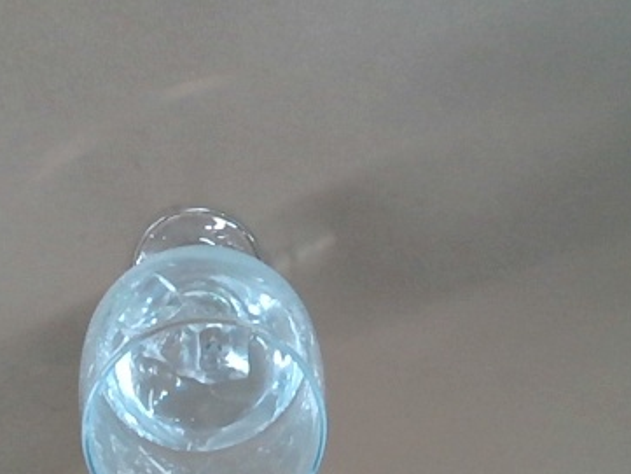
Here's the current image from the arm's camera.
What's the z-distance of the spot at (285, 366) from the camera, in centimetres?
17.9cm
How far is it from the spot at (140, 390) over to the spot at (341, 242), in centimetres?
21.0cm
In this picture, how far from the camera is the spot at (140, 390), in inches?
6.9in
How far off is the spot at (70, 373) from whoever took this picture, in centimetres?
35.7cm
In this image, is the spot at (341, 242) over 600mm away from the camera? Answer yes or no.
no
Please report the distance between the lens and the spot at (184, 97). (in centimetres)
34.5cm
